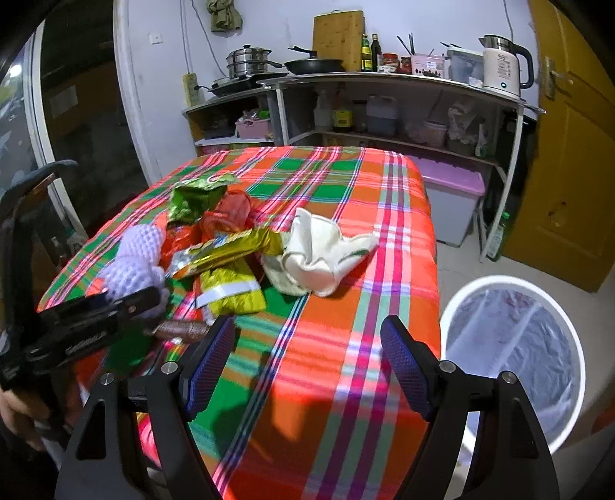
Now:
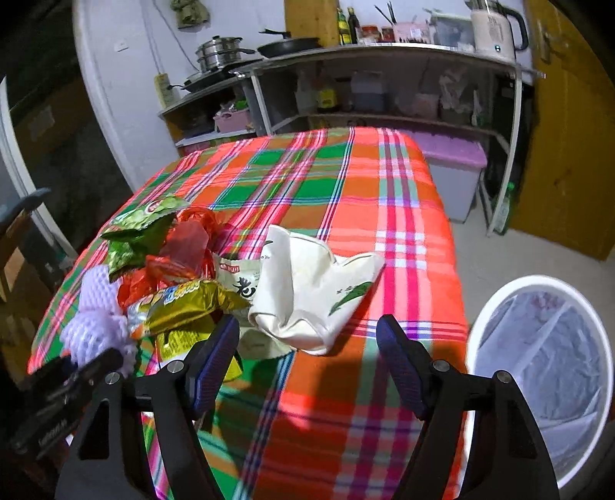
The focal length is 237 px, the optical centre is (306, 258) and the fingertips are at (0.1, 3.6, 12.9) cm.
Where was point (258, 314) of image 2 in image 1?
[291, 255]
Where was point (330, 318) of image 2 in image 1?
[339, 265]
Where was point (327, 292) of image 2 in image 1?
[336, 254]
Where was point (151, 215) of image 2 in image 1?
[215, 183]
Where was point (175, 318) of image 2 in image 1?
[223, 256]
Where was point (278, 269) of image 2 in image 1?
[304, 233]
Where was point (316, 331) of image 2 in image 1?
[330, 268]
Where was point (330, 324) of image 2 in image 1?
[339, 267]
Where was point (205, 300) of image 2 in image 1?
[256, 240]
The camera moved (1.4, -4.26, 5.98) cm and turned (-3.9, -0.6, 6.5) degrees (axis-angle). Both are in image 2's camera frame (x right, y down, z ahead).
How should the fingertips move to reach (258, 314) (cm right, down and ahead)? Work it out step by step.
In image 1: (291, 255)
Lens distortion: small
Corrected for the turn = (291, 255) rotated by (3.9, 0.6, -6.5) degrees = (292, 240)
Parallax in y = 240 - 314 = -74 px
Pixels from centre = 240 - 258 = -18 px
Depth = (focal length * move down - pixels from centre * move ahead) / parallax = (237 * (-4.26) - (-18) * 5.98) / (-74) = (-1009.62 - (-107.64)) / (-74) = -901.98 / (-74) = 12.2 cm
Right of the camera = (x - centre x) * depth / focal length = (258 - 306) * 12.2 / 237 = -2.5 cm
Down from the camera = (y - centre y) * depth / focal length = (314 - 258) * 12.2 / 237 = 2.9 cm
Offset = (right, down, depth) - fingertips = (-2.5, 2.9, 12.2) - (0.1, 3.6, 12.9) = (-2.6, -0.7, -0.7) cm
If I closed now, would that point be between the fingertips? maybe
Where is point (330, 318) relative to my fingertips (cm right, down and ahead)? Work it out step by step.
In image 1: (339, 265)
Lens distortion: small
Corrected for the turn = (339, 265) rotated by (3.9, 0.6, -6.5) degrees = (341, 245)
Parallax in y = 245 - 318 = -73 px
Pixels from centre = 245 - 258 = -13 px
Depth = (focal length * move down - pixels from centre * move ahead) / parallax = (237 * (-4.26) - (-13) * 5.98) / (-73) = (-1009.62 - (-77.74)) / (-73) = -931.88 / (-73) = 12.8 cm
Right of the camera = (x - centre x) * depth / focal length = (330 - 306) * 12.8 / 237 = 1.3 cm
Down from the camera = (y - centre y) * depth / focal length = (318 - 258) * 12.8 / 237 = 3.2 cm
Offset = (right, down, depth) - fingertips = (1.3, 3.2, 12.8) - (0.1, 3.6, 12.9) = (1.2, -0.4, -0.1) cm
If I closed now, would that point be between the fingertips? yes
